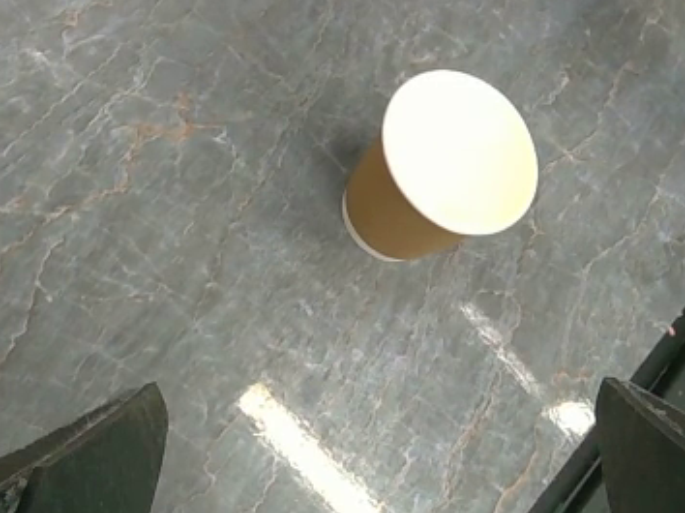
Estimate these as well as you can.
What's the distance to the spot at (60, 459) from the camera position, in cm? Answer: 10.4 cm
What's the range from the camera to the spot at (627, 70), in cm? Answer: 58.2 cm
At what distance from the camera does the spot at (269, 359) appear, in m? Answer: 0.409 m
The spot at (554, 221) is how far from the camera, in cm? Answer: 51.0 cm
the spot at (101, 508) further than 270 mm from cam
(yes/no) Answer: no
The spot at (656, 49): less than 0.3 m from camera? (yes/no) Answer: no
